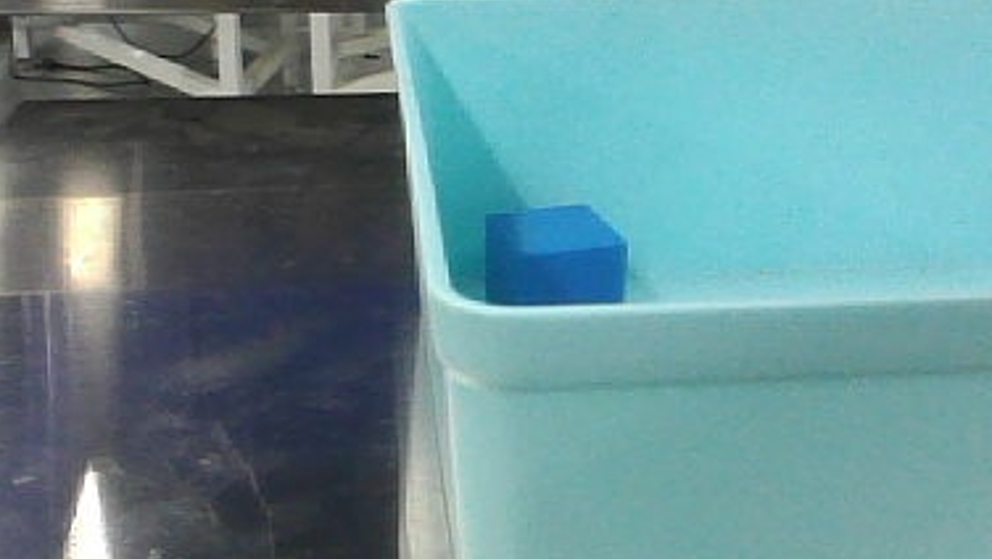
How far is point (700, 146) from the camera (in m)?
0.440
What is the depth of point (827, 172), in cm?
44.7
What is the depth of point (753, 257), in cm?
45.4
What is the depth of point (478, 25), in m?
0.425
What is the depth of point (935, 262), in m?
0.461
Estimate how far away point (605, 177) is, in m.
0.442
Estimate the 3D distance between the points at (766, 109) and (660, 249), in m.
0.059
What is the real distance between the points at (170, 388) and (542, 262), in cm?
11.8
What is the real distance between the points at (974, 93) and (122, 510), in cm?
31.0
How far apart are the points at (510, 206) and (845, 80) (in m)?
0.120
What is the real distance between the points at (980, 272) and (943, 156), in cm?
4.5
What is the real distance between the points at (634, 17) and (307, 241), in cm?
31.2
